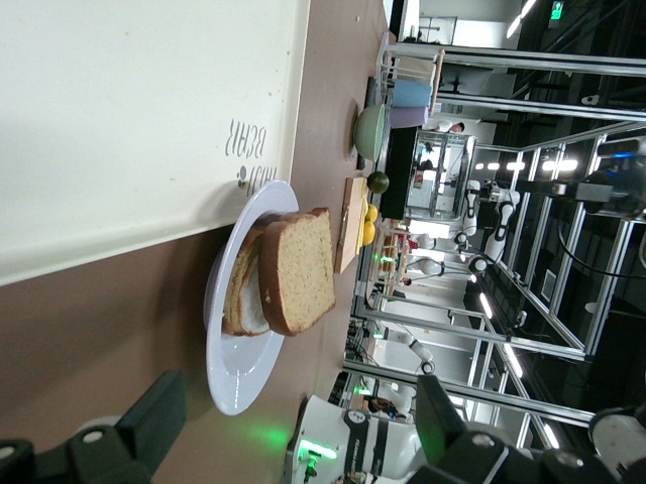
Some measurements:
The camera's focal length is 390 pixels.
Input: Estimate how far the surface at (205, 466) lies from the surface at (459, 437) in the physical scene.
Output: 35.2 cm
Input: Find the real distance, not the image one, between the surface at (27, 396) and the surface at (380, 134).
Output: 87.1 cm
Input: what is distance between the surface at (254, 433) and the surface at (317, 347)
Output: 37.9 cm
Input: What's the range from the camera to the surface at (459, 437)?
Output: 11.1 cm
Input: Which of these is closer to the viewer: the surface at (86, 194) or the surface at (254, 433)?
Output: The surface at (86, 194)
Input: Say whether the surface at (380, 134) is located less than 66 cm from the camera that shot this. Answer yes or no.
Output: No
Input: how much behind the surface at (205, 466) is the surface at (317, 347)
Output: 51.2 cm
